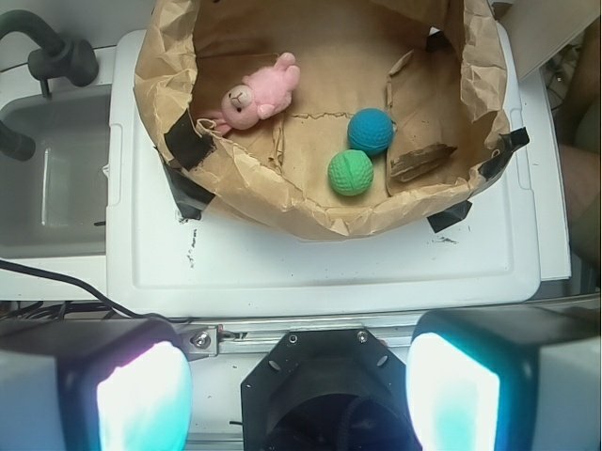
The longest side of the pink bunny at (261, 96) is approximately 8.8 centimeters.
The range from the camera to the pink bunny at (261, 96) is 26.7 centimeters.
